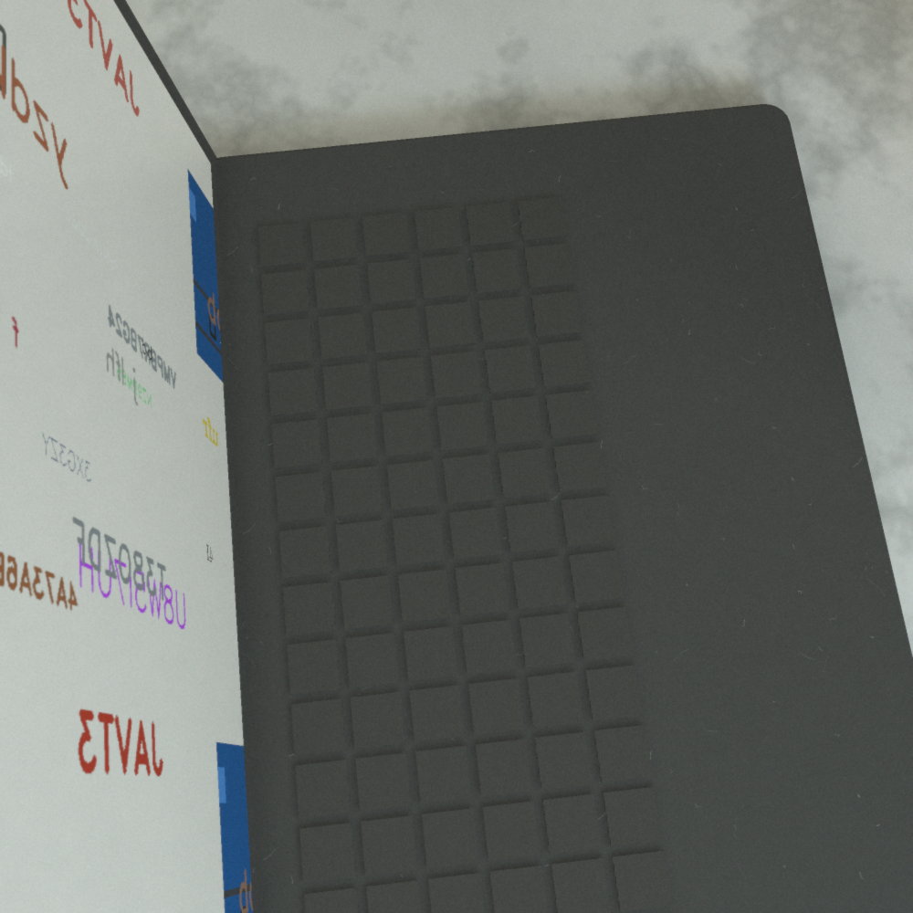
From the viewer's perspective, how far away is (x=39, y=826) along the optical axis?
21.5 centimetres

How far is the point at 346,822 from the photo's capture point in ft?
1.164

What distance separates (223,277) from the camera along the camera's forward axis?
410mm

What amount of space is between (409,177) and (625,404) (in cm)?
11.7

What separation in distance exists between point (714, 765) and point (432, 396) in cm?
15.3

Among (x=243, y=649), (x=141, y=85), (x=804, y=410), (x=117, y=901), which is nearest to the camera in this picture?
(x=117, y=901)

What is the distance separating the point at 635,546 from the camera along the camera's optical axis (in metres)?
0.381

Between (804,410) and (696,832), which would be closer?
(696,832)

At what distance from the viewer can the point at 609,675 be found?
0.367 meters

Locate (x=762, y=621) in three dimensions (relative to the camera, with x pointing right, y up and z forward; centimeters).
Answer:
(10.0, -5.4, 37.3)

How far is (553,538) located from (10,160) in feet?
0.682

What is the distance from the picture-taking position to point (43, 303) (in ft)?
0.821

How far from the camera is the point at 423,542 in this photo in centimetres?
38.0

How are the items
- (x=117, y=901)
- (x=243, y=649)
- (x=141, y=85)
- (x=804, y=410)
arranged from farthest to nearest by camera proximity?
(x=804, y=410) > (x=243, y=649) > (x=141, y=85) > (x=117, y=901)

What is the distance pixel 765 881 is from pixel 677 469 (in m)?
0.133

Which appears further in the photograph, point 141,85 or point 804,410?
point 804,410

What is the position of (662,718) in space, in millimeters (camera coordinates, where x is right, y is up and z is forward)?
(66, -83, 364)

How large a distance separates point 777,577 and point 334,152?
0.724 ft

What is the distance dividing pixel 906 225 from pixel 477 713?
0.798 ft

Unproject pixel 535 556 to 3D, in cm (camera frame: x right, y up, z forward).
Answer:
(2.6, -3.3, 38.0)

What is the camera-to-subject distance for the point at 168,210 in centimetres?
35.4

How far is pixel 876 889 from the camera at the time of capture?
34.9 centimetres

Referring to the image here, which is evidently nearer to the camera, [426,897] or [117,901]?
[117,901]
